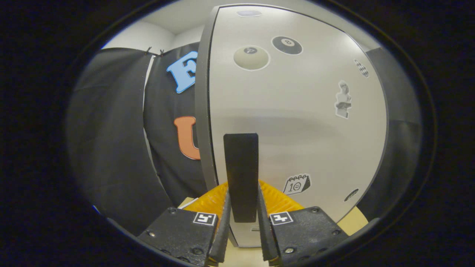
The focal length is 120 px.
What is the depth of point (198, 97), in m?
0.136
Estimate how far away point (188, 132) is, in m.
0.710
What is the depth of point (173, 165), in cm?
70.6
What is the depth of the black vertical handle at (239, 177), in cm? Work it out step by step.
True size: about 3.1 cm
Opposite edges: (227, 177), (258, 177)
Apparent size = 258 - 227 = 31 px
Depth = focal length * true size / apparent size = 120 * 3.1 / 31 = 12.0 cm
